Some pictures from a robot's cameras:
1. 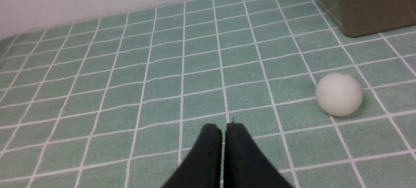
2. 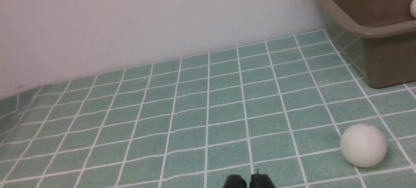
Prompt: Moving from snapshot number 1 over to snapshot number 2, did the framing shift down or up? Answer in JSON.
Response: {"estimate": "up"}

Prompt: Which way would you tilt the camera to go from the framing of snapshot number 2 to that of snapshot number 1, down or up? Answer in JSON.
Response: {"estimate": "down"}

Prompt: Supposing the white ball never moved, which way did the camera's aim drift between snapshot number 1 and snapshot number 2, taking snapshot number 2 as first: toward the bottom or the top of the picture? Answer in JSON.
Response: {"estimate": "the bottom"}

